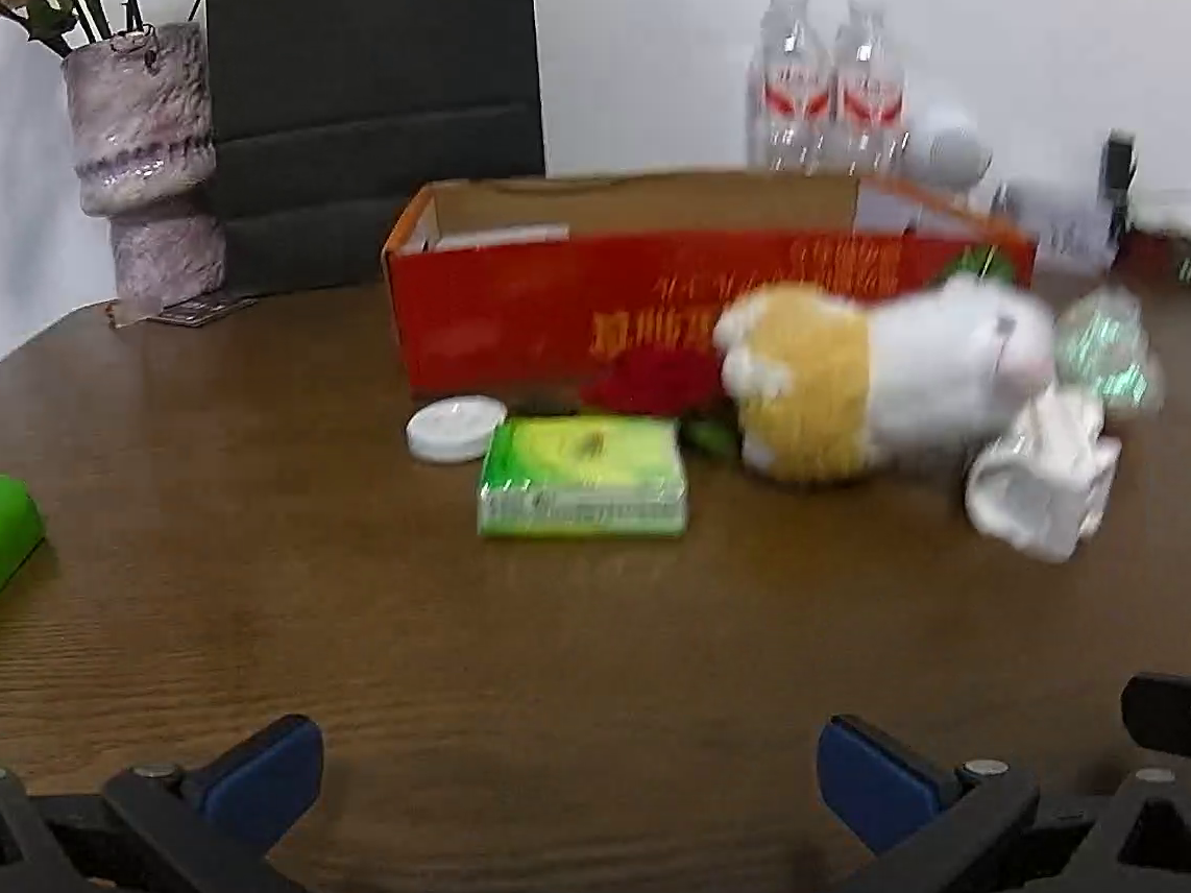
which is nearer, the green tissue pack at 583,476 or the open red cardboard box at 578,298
green tissue pack
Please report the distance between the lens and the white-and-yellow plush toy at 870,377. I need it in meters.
0.234
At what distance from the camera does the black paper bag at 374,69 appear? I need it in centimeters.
48.2
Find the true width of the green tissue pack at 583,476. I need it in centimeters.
6.7
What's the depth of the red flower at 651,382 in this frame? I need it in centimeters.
31.8
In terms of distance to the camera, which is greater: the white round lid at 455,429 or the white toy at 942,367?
white round lid
